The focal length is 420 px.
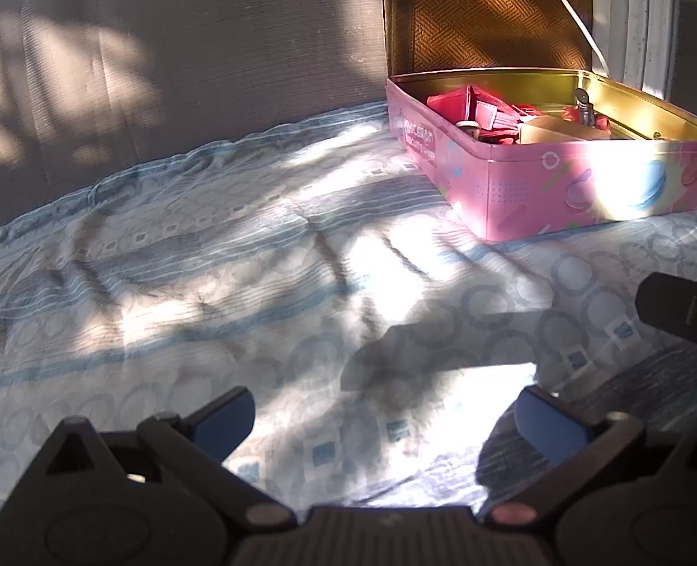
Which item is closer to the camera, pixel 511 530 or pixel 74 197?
pixel 511 530

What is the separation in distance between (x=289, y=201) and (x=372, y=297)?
0.16m

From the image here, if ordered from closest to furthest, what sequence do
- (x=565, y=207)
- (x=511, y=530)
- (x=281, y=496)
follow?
(x=511, y=530) < (x=281, y=496) < (x=565, y=207)

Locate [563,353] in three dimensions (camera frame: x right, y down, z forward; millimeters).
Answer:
(109, 36, 190)

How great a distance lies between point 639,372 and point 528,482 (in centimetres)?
8.7

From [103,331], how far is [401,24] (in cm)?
47.5

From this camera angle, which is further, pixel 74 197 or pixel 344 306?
pixel 74 197

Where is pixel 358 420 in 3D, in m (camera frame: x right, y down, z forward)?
(0.004, 0.061, 0.177)

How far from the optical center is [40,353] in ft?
0.80

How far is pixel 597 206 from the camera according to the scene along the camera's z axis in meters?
0.27

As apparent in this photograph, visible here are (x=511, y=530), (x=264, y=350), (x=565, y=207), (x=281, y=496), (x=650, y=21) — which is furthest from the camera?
(x=650, y=21)

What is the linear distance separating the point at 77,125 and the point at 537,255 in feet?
1.76

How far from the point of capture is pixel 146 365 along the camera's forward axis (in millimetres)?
223

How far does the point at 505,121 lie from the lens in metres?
0.36

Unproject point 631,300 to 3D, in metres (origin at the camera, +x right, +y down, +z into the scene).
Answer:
(0.166, 0.009, 0.205)

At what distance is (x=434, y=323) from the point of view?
0.22m

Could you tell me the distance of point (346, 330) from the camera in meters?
0.22

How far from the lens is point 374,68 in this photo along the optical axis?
1.621 feet

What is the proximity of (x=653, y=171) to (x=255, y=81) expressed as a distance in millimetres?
445

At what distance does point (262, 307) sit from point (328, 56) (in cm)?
37.5

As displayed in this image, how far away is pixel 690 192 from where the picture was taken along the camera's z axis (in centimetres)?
26.8

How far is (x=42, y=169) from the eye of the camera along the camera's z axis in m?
0.44

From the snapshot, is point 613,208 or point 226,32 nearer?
point 613,208
